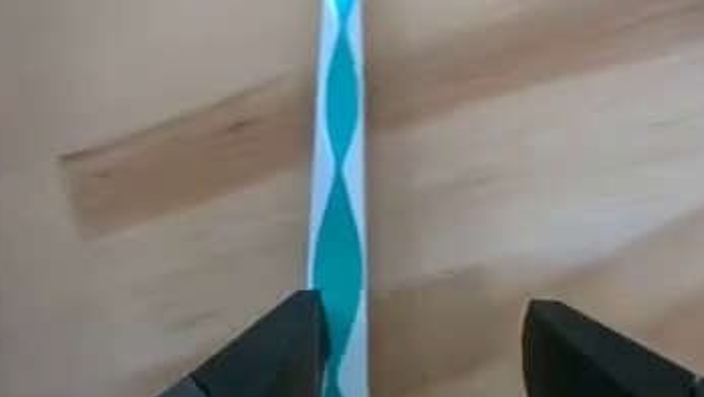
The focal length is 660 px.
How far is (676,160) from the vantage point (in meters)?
0.113

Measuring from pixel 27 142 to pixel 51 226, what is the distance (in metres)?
0.017

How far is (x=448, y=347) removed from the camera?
11.7 centimetres

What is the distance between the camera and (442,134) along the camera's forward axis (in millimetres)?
117

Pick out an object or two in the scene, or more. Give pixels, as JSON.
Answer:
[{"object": "teal-and-white utensil handle", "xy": [339, 182]}]

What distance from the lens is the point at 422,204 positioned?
0.118 meters

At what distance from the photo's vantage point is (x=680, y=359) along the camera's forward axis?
0.369 ft

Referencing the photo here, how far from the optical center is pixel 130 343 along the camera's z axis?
12.4 centimetres

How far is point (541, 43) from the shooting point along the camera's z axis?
4.55 inches

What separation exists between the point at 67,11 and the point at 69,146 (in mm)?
26

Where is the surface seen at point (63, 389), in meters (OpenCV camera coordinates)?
(-0.055, 0.037, 0.125)

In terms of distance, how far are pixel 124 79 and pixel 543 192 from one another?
8.0cm

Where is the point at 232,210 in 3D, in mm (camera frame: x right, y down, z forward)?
(-22, 2, 121)

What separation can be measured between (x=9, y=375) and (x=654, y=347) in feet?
0.394

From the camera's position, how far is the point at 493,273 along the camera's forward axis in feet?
0.382
